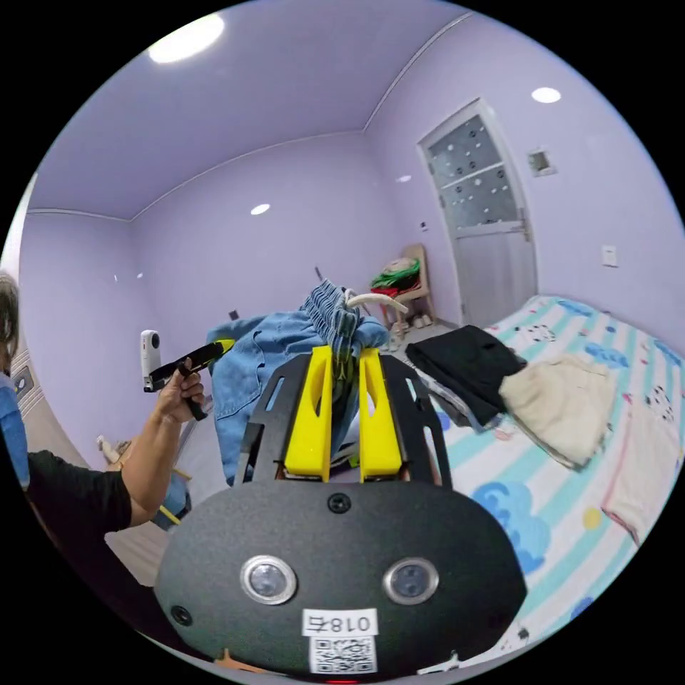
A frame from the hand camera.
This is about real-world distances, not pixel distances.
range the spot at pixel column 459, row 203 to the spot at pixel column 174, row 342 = 3.1 m
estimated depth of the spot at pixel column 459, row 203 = 1.1 m
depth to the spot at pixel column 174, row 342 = 1.9 m
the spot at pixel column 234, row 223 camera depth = 1.7 m
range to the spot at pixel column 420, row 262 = 1.8 m
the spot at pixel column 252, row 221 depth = 1.7 m
